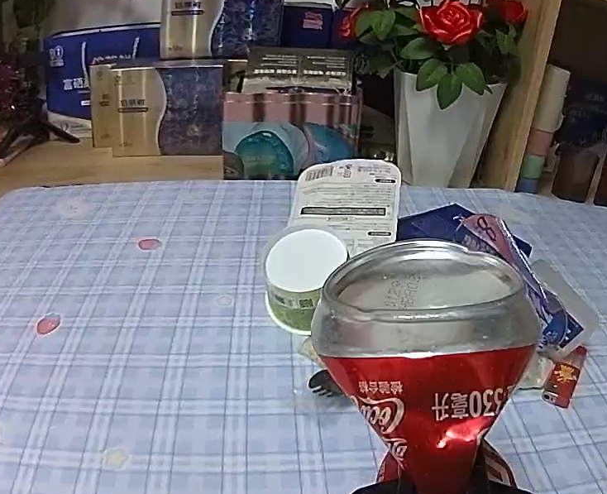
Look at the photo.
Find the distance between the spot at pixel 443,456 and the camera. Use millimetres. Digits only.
90
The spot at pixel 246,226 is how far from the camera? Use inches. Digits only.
23.8
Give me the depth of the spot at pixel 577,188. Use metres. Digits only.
0.809
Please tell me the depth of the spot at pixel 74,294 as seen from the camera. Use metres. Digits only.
0.475
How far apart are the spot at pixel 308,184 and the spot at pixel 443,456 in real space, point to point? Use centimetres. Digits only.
43.4
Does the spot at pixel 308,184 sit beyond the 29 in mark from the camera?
no
